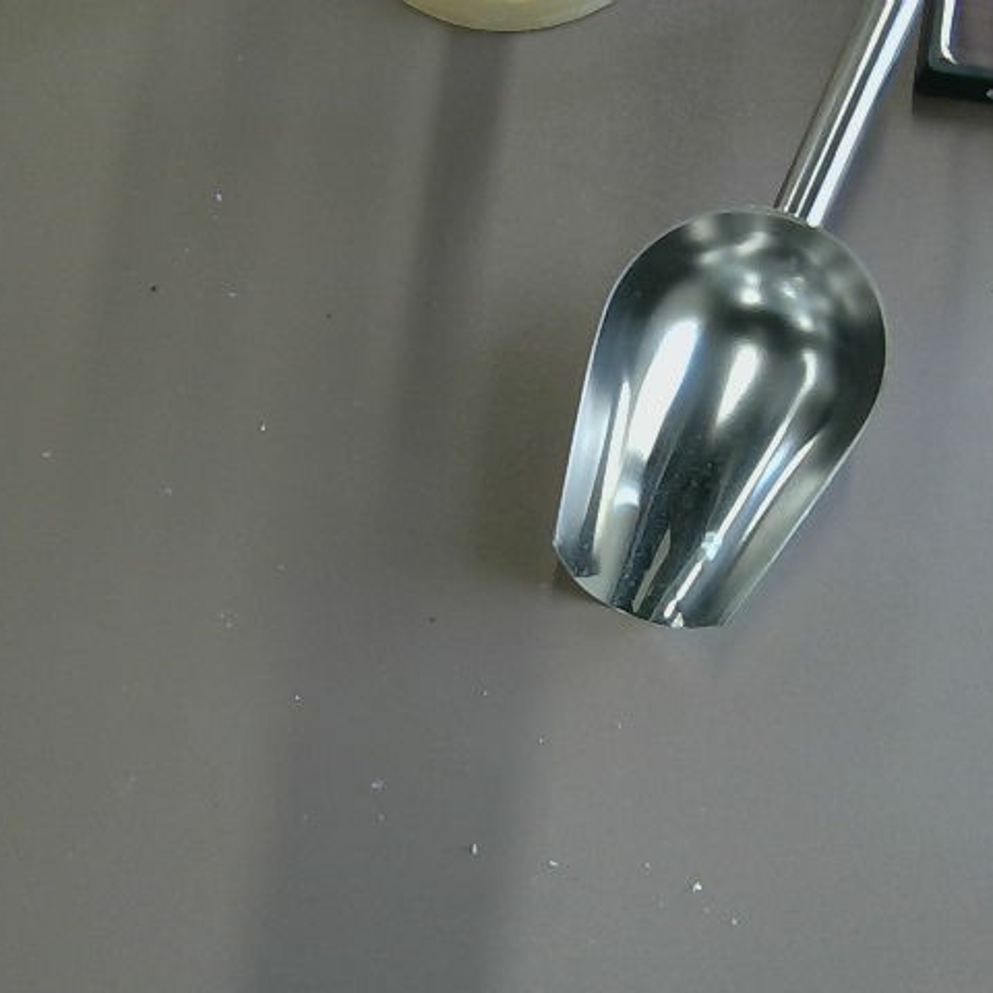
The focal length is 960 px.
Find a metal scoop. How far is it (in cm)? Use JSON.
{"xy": [735, 373], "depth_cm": 34.8}
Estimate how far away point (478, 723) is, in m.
0.354
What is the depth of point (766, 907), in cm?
34.5
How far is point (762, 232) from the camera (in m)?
0.334
